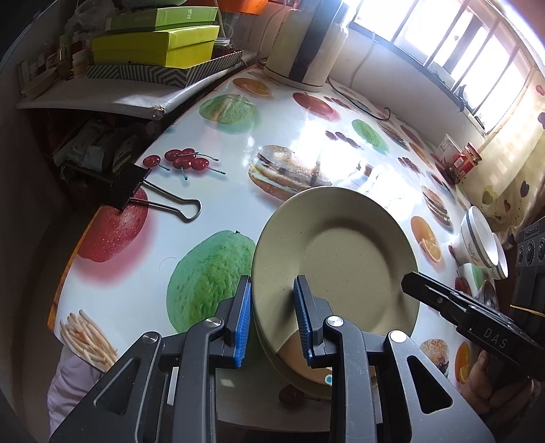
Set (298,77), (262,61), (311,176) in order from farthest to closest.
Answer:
(262,61) → (298,77) → (311,176)

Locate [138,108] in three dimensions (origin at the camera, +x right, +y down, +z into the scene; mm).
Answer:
(-191, -174, 220)

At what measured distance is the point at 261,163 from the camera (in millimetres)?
216

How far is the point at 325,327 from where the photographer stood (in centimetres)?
7.4

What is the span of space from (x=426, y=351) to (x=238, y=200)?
262mm

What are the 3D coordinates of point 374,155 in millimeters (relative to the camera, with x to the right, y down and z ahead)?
(173, -123, 306)

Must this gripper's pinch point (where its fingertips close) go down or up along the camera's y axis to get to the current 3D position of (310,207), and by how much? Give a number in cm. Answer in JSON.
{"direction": "up", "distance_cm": 5.0}

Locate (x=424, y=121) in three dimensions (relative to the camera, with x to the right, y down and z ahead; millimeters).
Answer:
(548, -384, 526)

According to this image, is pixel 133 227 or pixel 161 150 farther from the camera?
pixel 161 150

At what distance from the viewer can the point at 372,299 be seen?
0.138m

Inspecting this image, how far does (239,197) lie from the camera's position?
0.611 ft

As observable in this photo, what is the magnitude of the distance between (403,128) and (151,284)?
2.306 feet

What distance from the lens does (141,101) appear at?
22.5 cm

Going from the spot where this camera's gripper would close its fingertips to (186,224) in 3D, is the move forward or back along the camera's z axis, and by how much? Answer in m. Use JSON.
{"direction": "forward", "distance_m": 0.029}

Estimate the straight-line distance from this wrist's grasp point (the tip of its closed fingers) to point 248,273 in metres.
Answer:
0.029

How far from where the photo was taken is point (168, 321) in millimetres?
120

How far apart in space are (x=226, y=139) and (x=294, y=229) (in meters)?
0.148

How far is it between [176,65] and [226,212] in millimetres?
308

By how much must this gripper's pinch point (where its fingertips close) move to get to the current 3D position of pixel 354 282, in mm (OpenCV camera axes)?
(60, 4, 9)

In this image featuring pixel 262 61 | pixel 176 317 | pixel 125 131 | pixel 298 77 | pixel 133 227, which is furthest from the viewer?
pixel 125 131

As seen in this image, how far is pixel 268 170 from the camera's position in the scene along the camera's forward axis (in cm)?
21.3

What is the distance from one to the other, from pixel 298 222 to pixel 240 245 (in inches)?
2.06

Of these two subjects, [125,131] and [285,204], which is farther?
[125,131]

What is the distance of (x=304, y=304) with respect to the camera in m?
0.091

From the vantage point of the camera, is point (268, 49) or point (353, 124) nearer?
point (353, 124)

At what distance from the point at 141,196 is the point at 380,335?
0.644 feet

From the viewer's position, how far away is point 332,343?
0.228 feet
